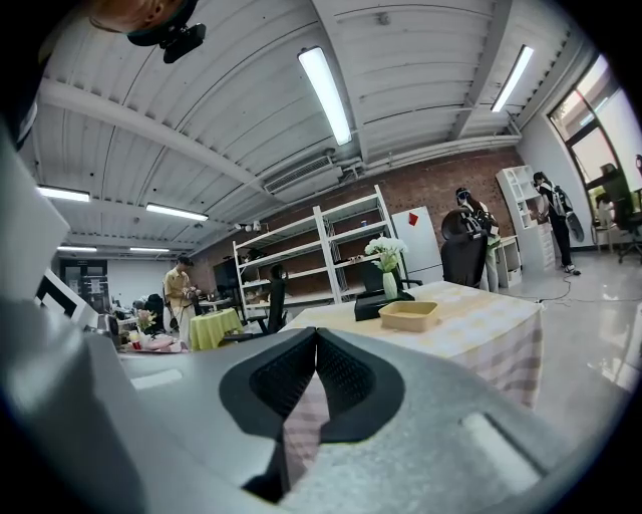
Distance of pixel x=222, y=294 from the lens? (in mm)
The camera is 3739 mm from pixel x=222, y=294.

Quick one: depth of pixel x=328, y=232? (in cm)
Approximately 282.1 cm.

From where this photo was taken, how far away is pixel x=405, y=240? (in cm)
Close to 190.4 cm.

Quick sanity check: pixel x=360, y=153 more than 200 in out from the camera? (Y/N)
N.

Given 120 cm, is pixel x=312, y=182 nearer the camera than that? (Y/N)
N.

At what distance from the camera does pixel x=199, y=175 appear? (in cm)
Estimated at 196.8 cm.

